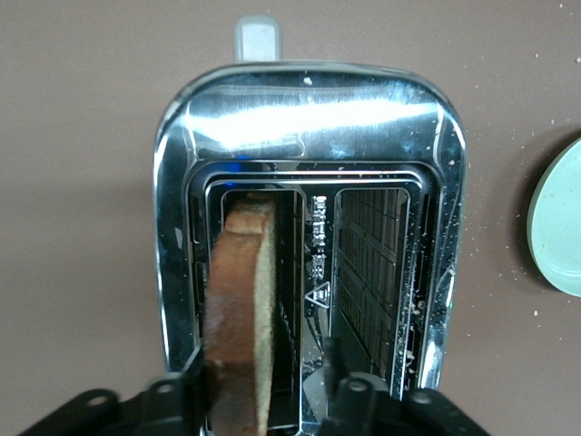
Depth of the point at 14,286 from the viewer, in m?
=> 0.323
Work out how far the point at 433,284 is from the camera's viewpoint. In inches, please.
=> 7.0
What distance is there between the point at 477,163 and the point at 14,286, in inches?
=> 18.4
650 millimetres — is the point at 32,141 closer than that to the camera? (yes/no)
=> Yes.
